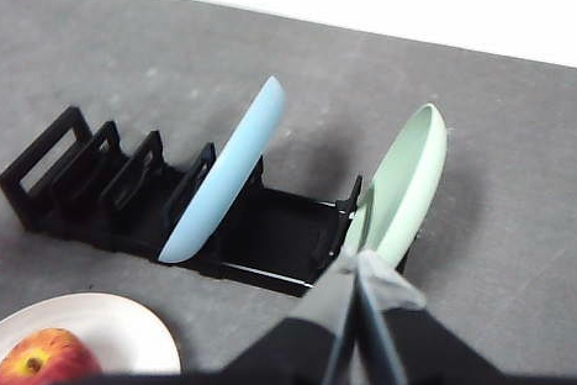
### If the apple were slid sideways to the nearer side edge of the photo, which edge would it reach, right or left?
Left

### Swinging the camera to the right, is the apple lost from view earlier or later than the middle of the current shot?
Earlier

